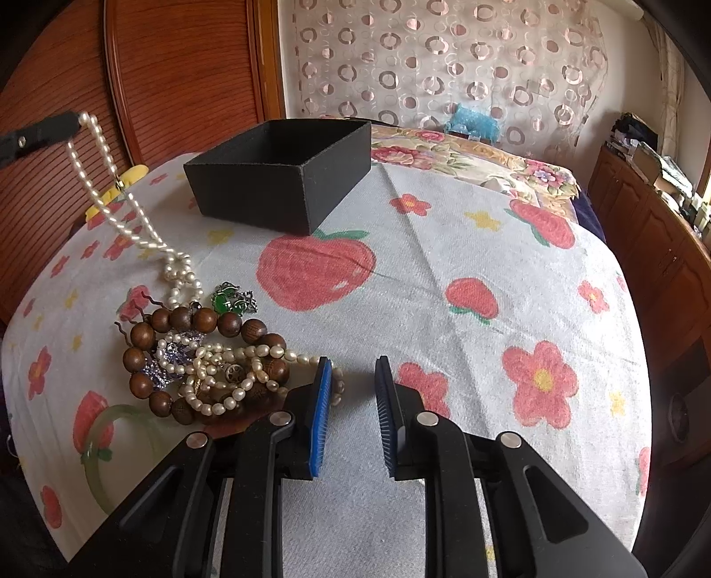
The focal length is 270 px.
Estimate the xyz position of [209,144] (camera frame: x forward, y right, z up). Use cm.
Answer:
(88.9, -60.6, 64.8)

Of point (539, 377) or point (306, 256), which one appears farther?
point (306, 256)

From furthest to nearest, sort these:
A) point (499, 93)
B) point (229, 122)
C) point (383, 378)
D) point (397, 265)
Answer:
point (499, 93), point (229, 122), point (397, 265), point (383, 378)

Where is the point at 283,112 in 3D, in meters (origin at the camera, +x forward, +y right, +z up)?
(1.888, -0.609, 1.605)

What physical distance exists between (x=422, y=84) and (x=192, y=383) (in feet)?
6.859

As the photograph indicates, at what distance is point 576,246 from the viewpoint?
195mm

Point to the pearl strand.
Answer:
[104, 210]

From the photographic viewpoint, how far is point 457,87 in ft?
4.443

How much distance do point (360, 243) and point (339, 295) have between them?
4.9 cm

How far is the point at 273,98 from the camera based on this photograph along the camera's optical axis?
66.05 inches

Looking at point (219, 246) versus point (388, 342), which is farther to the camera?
point (219, 246)

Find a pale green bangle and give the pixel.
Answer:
[111, 449]

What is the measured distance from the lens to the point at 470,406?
0.380ft

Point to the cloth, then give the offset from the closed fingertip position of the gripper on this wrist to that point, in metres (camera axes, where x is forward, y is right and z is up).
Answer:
(445,285), offset (0.035, 0.055, 0.046)

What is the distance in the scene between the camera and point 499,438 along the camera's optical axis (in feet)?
0.213

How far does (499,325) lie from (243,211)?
0.201 metres

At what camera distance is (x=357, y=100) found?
1.674 meters

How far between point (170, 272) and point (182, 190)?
0.564 feet

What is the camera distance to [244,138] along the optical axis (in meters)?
0.235

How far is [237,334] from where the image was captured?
13.3cm

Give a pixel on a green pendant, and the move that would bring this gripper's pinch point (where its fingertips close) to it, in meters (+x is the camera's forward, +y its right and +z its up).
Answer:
(231, 300), offset (0.023, -0.074, 0.036)
